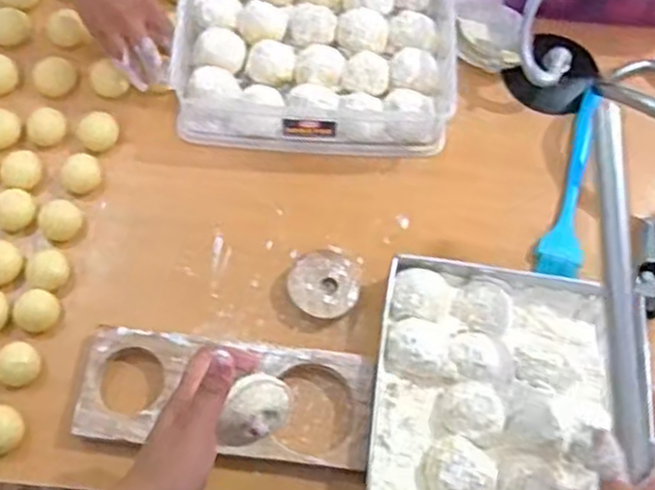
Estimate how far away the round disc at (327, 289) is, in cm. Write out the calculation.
Opposite edges: (284, 284), (360, 284)
Real span ≈ 7.2 cm
Span in pixels = 360 − 284 = 76 px
Focal length ≈ 700 px
Distance = focal length × real span ÷ span in pixels = 700 × 7.2 ÷ 76 = 66.3 cm
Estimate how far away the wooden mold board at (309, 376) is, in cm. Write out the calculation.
Opposite edges: (78, 379), (371, 414)
Real span ≈ 25.7 cm
Span in pixels = √((371 − 78)² + (414 − 379)²) = 295 px
Distance = focal length × real span ÷ span in pixels = 700 × 25.7 ÷ 295 = 61.0 cm
